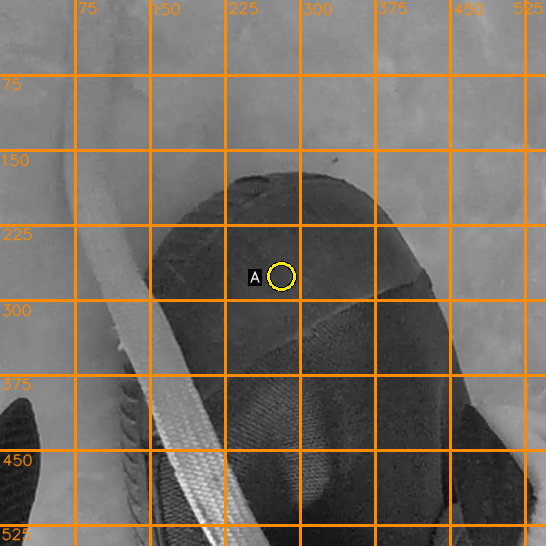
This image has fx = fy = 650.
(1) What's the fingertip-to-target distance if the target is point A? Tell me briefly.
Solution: That's about 0.06 meters.
